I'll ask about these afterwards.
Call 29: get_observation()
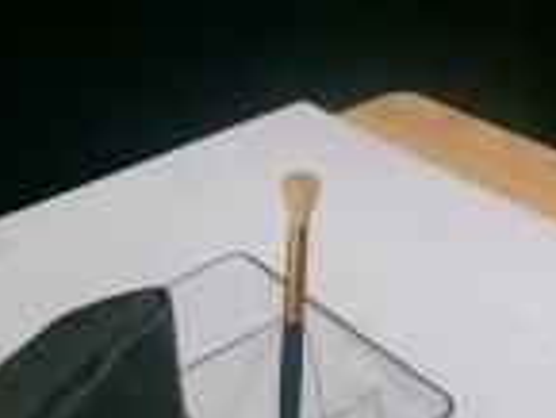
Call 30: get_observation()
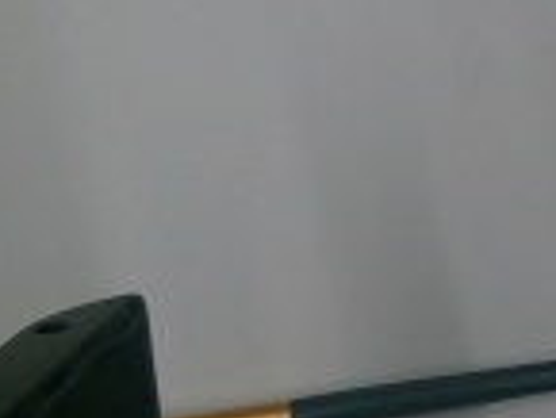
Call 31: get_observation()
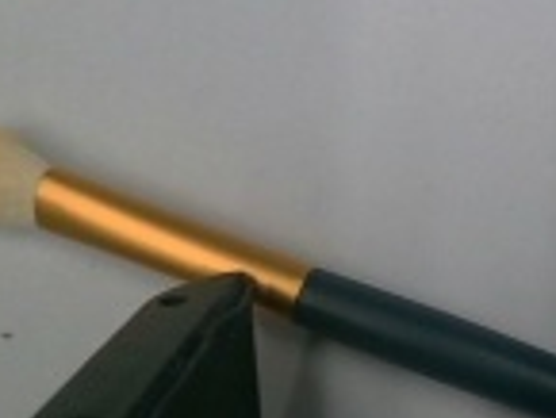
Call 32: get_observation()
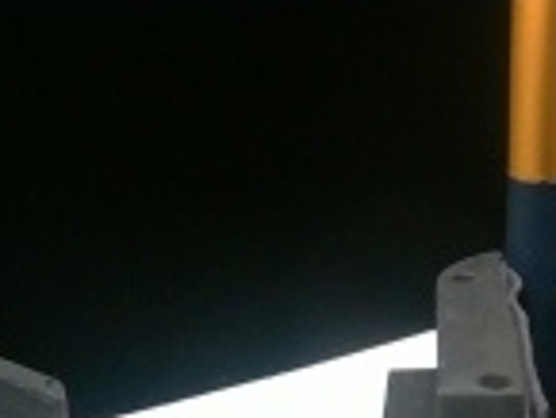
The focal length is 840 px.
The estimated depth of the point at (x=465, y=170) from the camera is 44.6 inches.
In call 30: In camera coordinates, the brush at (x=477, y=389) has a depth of 7.1 inches.
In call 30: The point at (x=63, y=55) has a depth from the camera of 8.2 inches.
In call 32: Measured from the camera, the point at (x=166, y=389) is 44.1 inches away.
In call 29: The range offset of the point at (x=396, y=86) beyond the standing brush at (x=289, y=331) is 46.8 inches.
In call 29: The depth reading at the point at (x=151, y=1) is 47.8 inches.
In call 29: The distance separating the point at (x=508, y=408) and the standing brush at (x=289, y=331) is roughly 5.2 inches.
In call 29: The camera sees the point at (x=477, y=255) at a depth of 18.9 inches.
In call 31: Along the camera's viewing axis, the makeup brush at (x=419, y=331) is 4.0 inches out.
